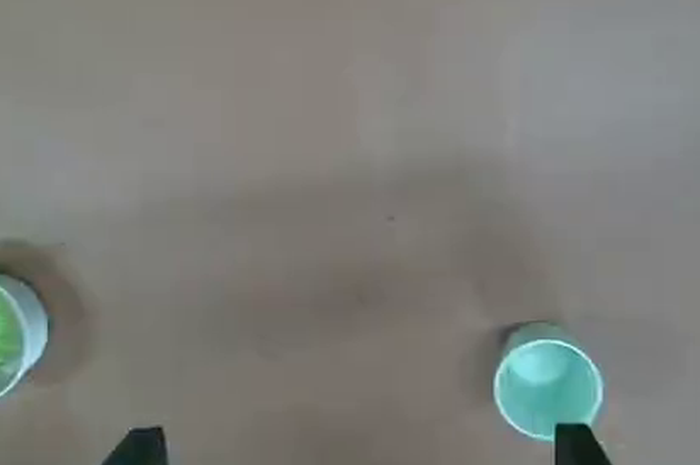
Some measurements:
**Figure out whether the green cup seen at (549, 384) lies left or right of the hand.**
Pretty sure it's right.

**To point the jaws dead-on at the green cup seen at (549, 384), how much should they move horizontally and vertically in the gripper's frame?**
Shift 0.13 m to the right and 0.15 m down.

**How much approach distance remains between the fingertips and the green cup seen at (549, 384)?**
It's 0.39 m.

